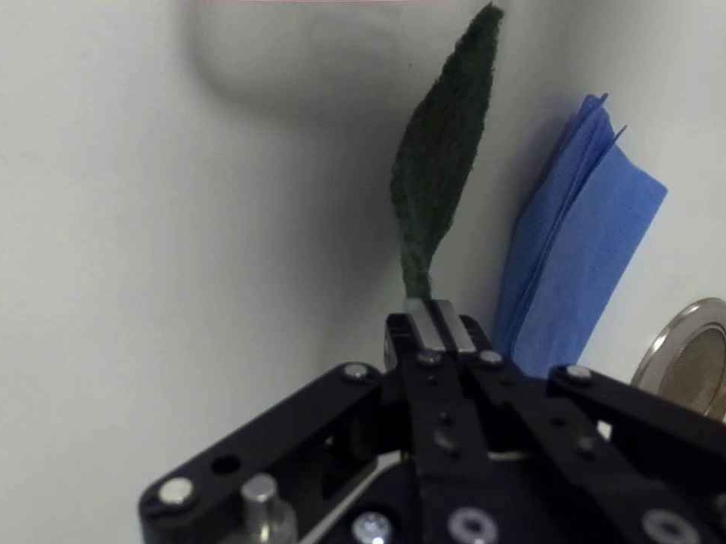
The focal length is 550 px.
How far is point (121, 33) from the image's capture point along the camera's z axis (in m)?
0.208

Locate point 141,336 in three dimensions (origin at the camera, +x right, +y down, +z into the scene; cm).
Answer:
(-9.9, 2.9, 24.3)

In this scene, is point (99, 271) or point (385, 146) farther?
point (385, 146)

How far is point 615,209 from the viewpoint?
39.3 centimetres

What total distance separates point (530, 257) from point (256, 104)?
19.5 centimetres

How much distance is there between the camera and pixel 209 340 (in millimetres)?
261

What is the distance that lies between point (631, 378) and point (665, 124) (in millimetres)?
216

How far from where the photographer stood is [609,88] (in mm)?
371

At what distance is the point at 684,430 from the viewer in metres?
0.110

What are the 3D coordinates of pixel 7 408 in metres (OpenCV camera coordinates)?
(-0.145, 0.056, 0.220)

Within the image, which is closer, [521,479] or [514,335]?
[521,479]

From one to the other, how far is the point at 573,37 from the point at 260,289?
24.3 cm

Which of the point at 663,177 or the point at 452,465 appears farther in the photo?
the point at 663,177

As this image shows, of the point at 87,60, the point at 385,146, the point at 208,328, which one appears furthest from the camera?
the point at 385,146

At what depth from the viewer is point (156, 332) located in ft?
0.807

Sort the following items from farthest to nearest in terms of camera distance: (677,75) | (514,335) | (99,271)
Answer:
(677,75)
(514,335)
(99,271)

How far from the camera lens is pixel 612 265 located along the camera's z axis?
40.8cm

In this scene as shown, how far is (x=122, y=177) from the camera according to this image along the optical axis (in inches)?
8.71

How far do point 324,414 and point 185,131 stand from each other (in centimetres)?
16.6

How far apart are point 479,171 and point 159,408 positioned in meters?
0.217

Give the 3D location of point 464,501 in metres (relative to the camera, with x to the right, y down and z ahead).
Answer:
(0.014, 0.032, 0.079)

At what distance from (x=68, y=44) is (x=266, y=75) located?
7.9 cm

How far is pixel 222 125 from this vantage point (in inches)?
9.37
